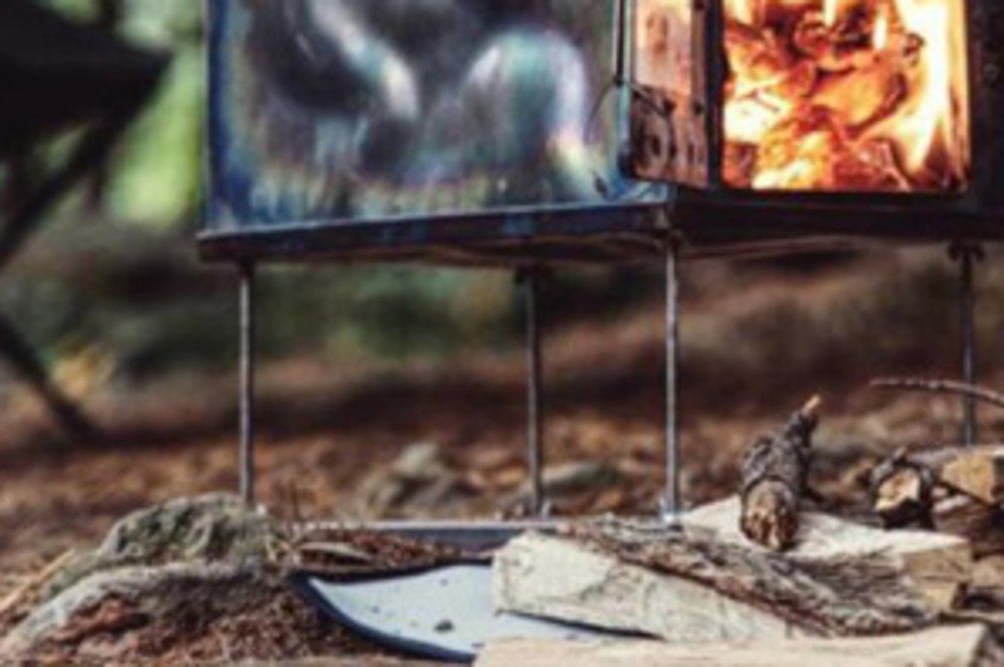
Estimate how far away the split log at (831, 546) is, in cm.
291.4
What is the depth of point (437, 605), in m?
3.18
